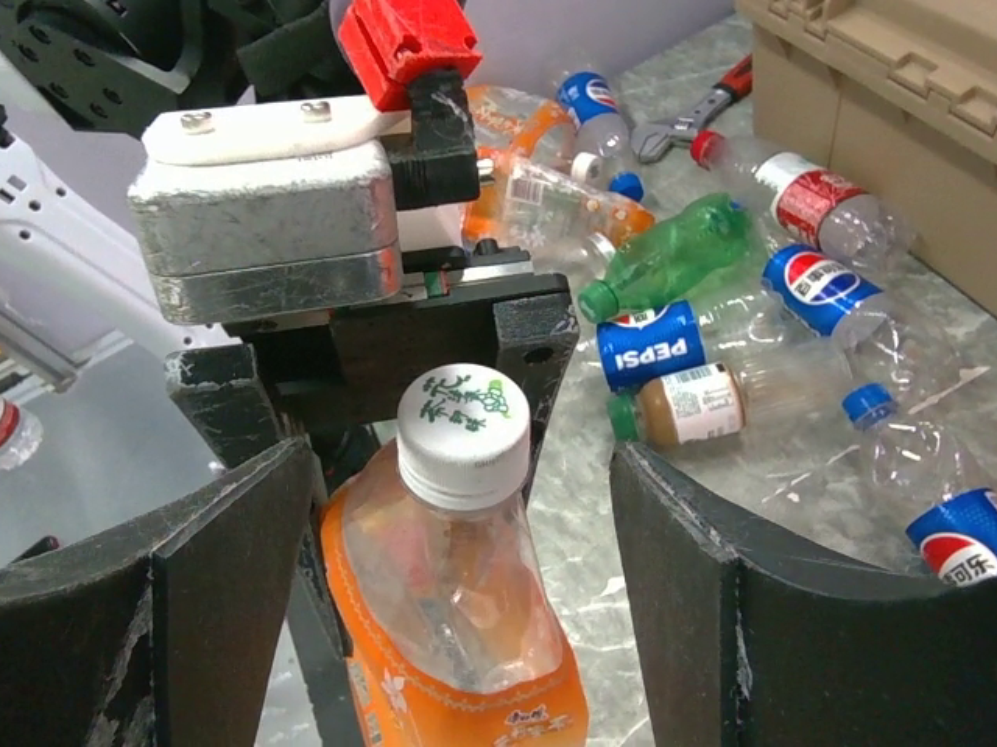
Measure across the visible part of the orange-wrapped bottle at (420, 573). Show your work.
Physical span ≈ 5.6 cm
Edges: (332, 591), (533, 551)
Span in the image = √((533 − 332)² + (591 − 551)²) = 205 px
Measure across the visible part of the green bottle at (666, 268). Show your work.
Physical span ≈ 5.9 cm
Edges: (645, 232), (683, 295)
Span in the image = √((683 − 645)² + (295 − 232)²) = 74 px
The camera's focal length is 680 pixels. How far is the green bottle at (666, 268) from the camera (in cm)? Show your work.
Depth = focal length × physical span / span in the image = 680 × 5.9 / 74 = 54.2 cm
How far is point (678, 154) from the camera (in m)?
0.69
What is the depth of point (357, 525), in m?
0.19
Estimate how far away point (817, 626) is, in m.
0.06
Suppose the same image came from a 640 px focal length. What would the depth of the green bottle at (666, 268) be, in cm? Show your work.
Depth = focal length × physical span / span in the image = 640 × 5.9 / 74 = 51.0 cm
